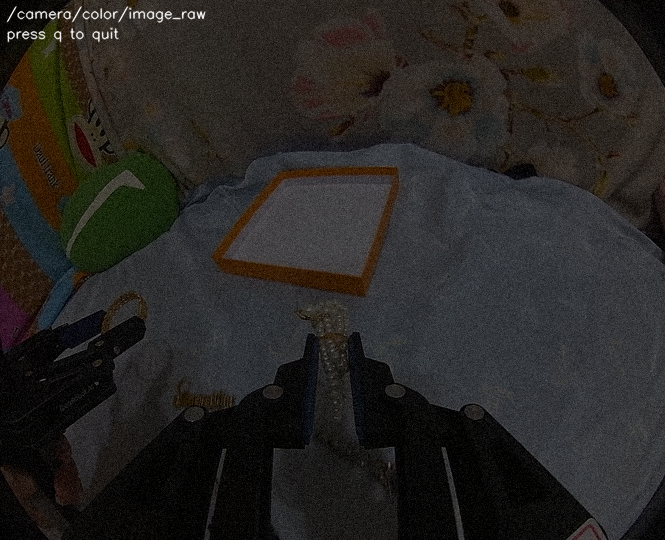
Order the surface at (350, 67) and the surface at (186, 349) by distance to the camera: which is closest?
The surface at (186, 349)
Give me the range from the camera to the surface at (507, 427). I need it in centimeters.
13.8 cm
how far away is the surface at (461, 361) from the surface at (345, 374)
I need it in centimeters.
12.2 cm
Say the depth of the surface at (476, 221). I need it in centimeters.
28.9 cm
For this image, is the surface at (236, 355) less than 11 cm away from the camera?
No
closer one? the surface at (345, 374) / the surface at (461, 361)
The surface at (345, 374)
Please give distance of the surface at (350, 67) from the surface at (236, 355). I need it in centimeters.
41.3 cm
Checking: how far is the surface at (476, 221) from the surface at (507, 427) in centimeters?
24.5 cm
